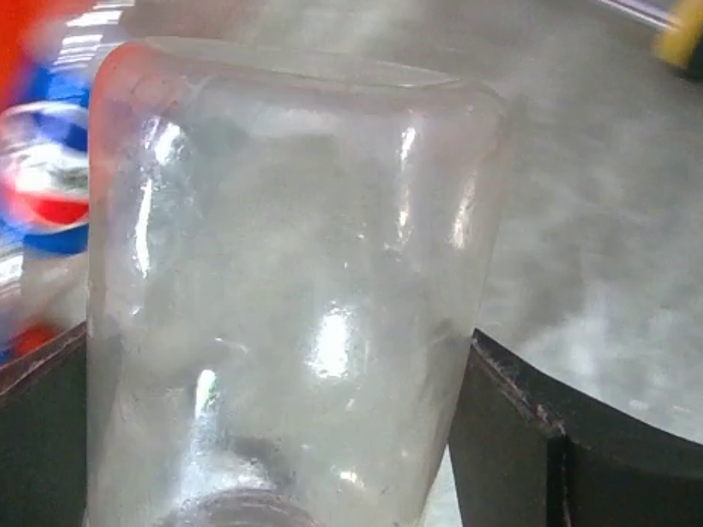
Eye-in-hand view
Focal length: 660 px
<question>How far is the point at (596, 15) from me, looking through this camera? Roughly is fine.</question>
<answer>I'd say 185 millimeters.</answer>
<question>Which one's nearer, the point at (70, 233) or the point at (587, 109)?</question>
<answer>Going with the point at (587, 109).</answer>
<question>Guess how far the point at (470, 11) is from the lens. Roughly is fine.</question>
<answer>About 202 millimeters.</answer>
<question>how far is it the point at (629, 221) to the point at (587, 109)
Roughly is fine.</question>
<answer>They're about 33 millimeters apart.</answer>
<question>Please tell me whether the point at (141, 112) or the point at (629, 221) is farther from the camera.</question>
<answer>That would be the point at (629, 221).</answer>
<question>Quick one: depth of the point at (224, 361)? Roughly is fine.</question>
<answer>About 112 millimeters from the camera.</answer>
